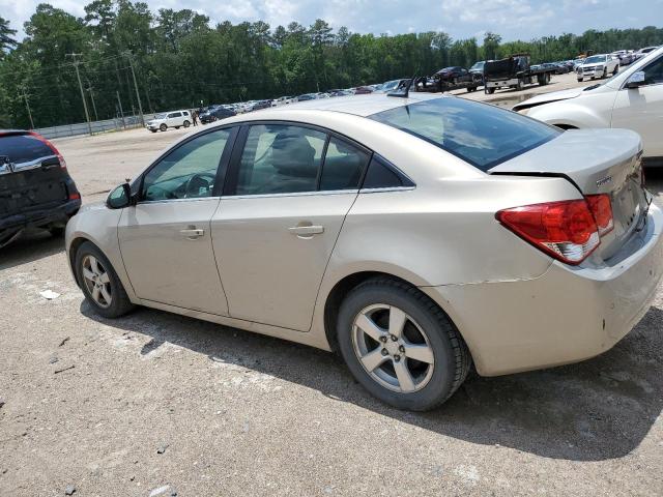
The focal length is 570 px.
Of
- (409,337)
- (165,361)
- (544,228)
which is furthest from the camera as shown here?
(165,361)

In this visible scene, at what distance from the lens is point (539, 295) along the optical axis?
2.46 metres

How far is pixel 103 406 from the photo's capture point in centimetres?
351

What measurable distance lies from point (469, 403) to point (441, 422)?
23 centimetres

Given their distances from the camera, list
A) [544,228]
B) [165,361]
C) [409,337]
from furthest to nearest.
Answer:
1. [165,361]
2. [409,337]
3. [544,228]

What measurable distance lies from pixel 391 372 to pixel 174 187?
2.06 meters

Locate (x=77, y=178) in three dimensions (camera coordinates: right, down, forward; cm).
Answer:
(-735, -202, 1653)

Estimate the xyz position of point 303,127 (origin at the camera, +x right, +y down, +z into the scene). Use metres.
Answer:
(-0.16, -0.70, 3.31)

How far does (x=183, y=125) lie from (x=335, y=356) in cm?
5848

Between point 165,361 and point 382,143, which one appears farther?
point 165,361

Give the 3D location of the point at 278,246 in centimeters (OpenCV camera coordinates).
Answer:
(-30, -1, 322)

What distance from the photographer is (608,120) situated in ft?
21.9

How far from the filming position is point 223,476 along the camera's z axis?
272cm

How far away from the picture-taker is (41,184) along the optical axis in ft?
24.5

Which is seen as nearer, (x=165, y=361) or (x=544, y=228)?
(x=544, y=228)

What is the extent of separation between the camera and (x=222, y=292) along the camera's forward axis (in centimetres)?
366

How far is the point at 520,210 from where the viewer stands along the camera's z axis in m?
2.46

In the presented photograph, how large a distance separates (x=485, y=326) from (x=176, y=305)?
2339 mm

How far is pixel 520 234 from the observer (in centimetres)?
246

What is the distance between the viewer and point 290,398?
3.33 metres

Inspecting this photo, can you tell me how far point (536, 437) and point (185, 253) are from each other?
2.37 metres

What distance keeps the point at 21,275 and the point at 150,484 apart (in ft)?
16.1

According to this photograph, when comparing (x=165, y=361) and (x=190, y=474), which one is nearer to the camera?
(x=190, y=474)
